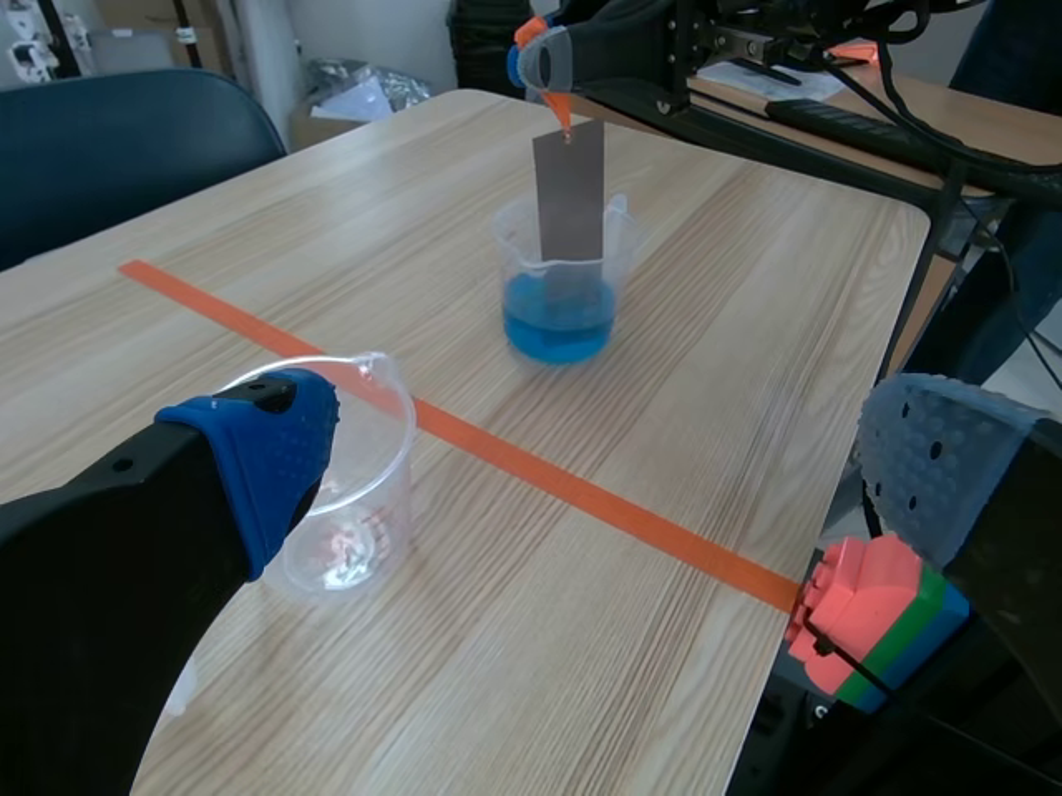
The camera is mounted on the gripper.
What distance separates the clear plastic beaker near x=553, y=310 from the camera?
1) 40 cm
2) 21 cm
1)

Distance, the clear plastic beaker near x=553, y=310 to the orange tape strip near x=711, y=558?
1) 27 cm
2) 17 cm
2)

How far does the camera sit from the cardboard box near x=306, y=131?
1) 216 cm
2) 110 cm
1)

